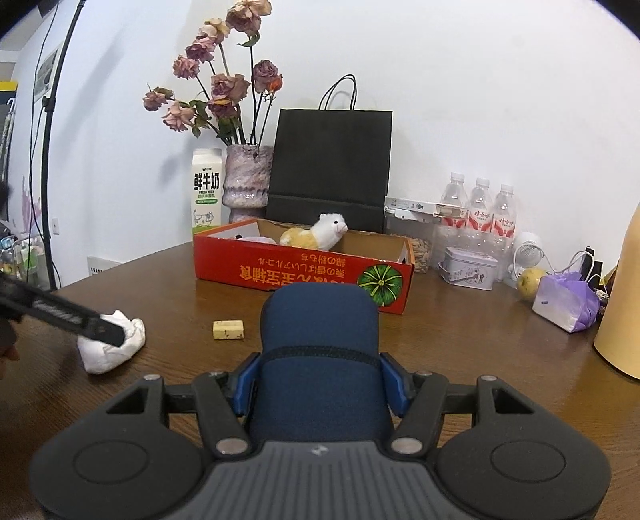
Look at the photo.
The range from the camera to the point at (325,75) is 60.9 cm.
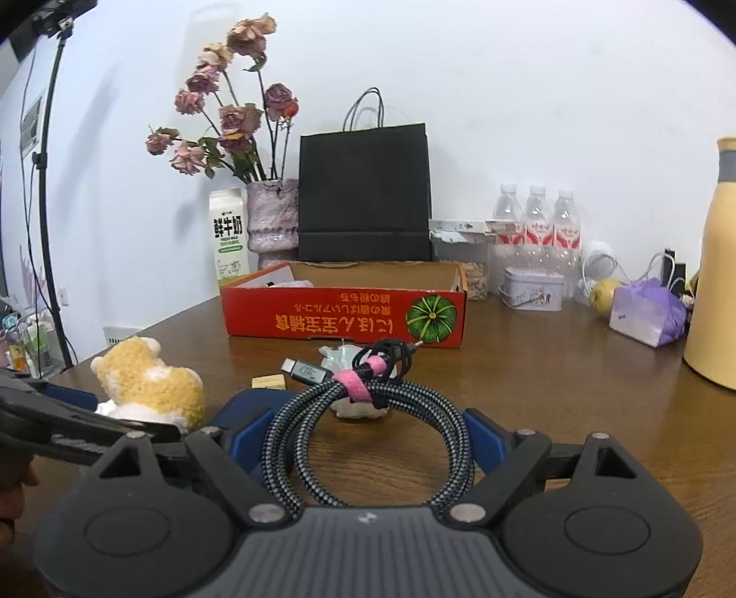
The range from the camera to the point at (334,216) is 62.1 cm.
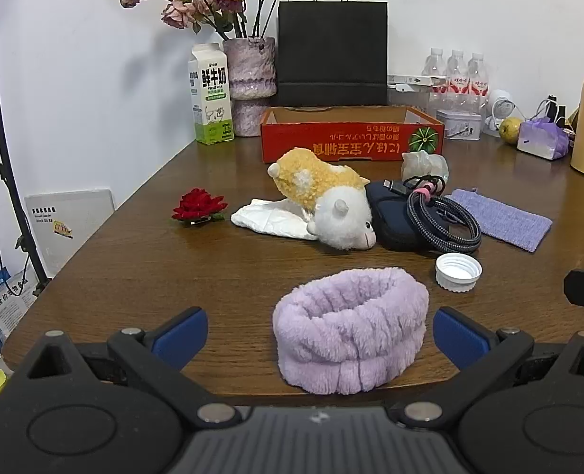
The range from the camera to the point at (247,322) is 26.1 cm.
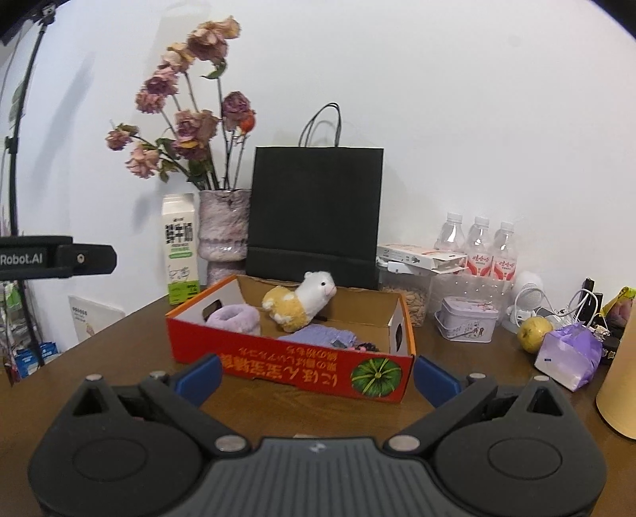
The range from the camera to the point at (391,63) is 50.3 cm.
